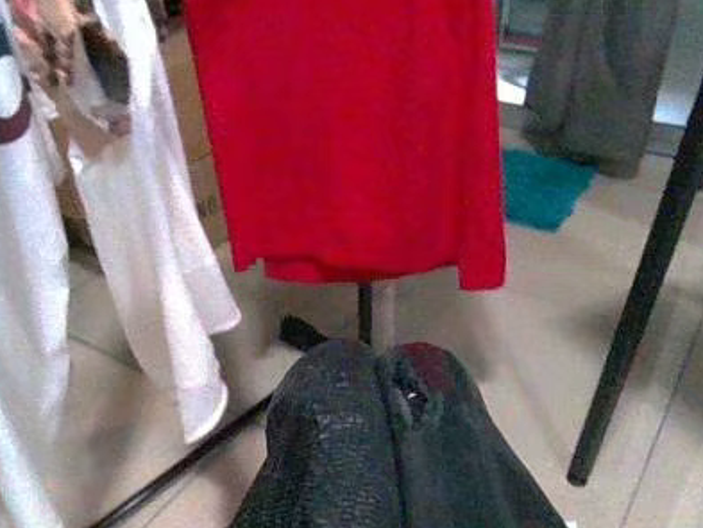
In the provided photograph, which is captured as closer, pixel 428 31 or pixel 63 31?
pixel 63 31

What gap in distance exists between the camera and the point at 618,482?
1.011m

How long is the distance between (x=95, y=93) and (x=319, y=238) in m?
0.484

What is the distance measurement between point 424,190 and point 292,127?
17.6 cm

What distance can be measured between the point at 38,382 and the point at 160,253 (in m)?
0.164

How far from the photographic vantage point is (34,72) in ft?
1.529

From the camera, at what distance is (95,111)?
19.61 inches

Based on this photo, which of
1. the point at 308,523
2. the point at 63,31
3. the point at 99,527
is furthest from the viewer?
the point at 99,527

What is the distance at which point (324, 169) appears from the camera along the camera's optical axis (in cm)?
90.3

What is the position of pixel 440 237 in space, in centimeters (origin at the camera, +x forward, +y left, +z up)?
(91.3, -10.9, 3.1)

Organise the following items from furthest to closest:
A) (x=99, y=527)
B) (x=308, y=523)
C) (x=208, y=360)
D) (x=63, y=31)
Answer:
(x=99, y=527)
(x=208, y=360)
(x=63, y=31)
(x=308, y=523)

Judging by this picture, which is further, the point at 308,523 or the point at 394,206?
the point at 394,206

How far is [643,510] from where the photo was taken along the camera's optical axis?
0.970 metres

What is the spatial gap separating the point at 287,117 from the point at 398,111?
13.7 centimetres

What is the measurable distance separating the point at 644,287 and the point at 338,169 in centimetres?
37.5

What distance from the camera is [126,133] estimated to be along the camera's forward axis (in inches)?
20.86

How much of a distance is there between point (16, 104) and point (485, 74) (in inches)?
18.25

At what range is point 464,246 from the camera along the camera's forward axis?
0.905 meters

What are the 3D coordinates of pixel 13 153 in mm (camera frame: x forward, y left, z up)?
(644, 301, 98)

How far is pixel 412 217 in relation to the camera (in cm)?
90.6

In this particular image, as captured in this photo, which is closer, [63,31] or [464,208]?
[63,31]

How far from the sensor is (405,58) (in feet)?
2.650

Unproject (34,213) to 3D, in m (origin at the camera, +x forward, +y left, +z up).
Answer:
(0.663, 0.292, 0.046)
